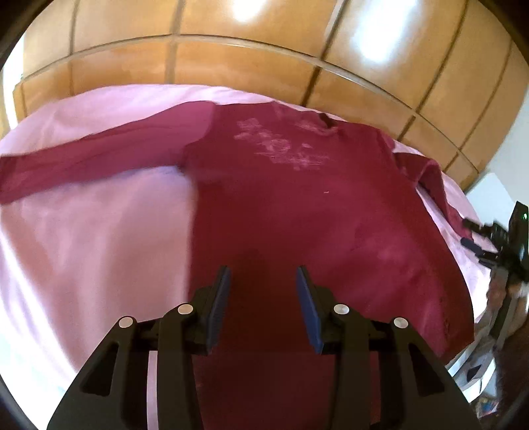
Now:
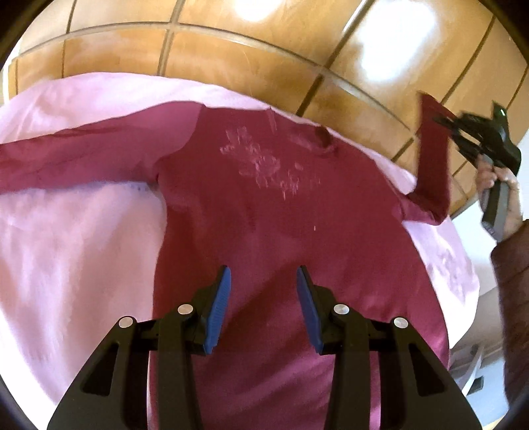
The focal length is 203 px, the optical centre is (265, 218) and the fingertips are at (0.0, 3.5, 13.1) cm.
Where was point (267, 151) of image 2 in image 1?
[277, 135]
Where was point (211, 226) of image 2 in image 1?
[237, 197]
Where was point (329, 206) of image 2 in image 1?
[336, 175]
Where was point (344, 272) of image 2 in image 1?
[355, 226]
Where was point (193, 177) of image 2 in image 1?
[215, 159]
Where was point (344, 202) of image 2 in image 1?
[350, 172]
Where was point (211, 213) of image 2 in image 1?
[235, 187]
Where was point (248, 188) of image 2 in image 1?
[264, 165]
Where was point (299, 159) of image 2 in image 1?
[306, 140]
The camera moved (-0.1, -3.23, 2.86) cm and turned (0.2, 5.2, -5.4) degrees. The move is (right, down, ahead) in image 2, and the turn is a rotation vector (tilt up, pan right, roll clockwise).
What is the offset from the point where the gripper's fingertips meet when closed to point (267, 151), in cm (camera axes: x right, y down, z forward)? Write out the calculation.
Match in image 1: (277, 135)
Lens distortion: too large to triangulate
Depth by eye ≈ 26.1 cm
Right of the camera ≈ 0.2 cm
Down from the camera ≈ -8.9 cm
From the fingertips = (right, down, depth) − fingertips = (0.2, -8.9, 26.1) − (0.0, 3.5, 13.1) = (0.2, -12.4, 13.0) cm
Is that point where the fingertips would close? no
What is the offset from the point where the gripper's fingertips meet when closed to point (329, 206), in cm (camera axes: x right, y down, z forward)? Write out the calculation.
Match in image 1: (336, 175)
Lens distortion: too large to triangulate
Depth by eye ≈ 24.0 cm
Right of the camera ≈ 7.8 cm
Down from the camera ≈ -1.4 cm
From the fingertips = (right, down, depth) − fingertips = (7.8, -1.4, 24.0) − (0.0, 3.5, 13.1) = (7.8, -4.9, 10.9) cm
Is that point where the fingertips would close? no
